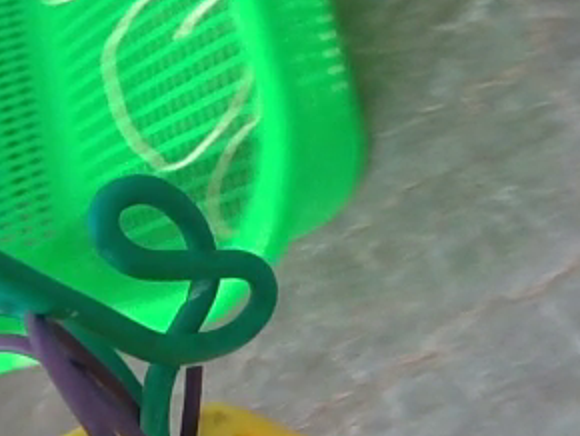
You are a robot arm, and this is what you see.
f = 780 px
How far apart are the surface at (353, 373) and the surface at (415, 265) in real space, point to point? I need it in centimeters. Round it. Number only.
=> 5
Distance of the surface at (491, 343) from camera < 70 centimetres? Return a boolean.
=> true
What's the distance to the surface at (353, 373) from the camera position? I need it in centimeters. Round it. Number only.
=> 33
which is nearer, the surface at (291, 407) or the surface at (429, 111)
=> surface at (429, 111)
What distance separates the surface at (427, 159) from the camera? I need it in centimeters. Round it. Number only.
=> 30
Need depth of the surface at (415, 265) from the camera. I need it in centimeters. Round it. Number only.
=> 31
How far off is the surface at (291, 407) from the surface at (579, 297)? I need it in centimeters. Round it. Number only.
=> 13
The surface at (579, 297) — depth? I need it in centimeters. Round it. Number only.
=> 27
